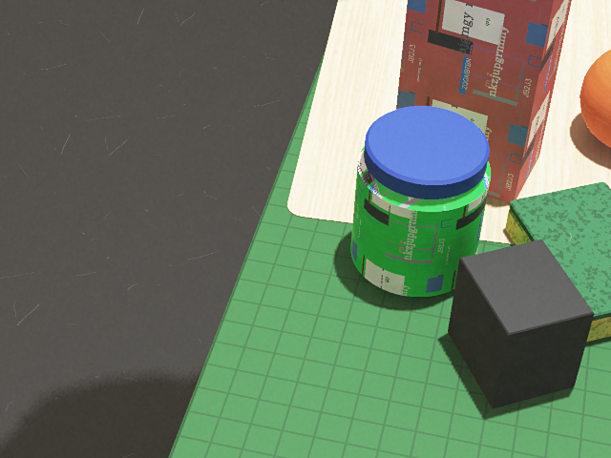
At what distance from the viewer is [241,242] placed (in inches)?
77.04

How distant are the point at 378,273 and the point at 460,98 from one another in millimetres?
135

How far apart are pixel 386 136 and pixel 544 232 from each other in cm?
13.1

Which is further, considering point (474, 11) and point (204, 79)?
point (204, 79)

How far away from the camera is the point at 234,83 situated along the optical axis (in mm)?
2251

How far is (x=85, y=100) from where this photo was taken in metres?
2.201

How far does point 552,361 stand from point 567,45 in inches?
14.73

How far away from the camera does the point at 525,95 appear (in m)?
0.834

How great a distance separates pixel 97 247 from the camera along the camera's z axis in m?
1.938

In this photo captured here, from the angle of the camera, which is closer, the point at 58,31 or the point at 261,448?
the point at 261,448

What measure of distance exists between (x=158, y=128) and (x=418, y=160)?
1421 millimetres

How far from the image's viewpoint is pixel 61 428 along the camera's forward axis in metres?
1.687

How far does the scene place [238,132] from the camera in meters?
2.152

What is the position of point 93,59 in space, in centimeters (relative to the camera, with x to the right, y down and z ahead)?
(-37.7, -30.1, 228.8)

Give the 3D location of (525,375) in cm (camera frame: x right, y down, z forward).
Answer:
(12.8, 8.5, 75.0)

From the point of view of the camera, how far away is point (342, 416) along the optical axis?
755mm

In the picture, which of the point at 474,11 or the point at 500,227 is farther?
the point at 500,227
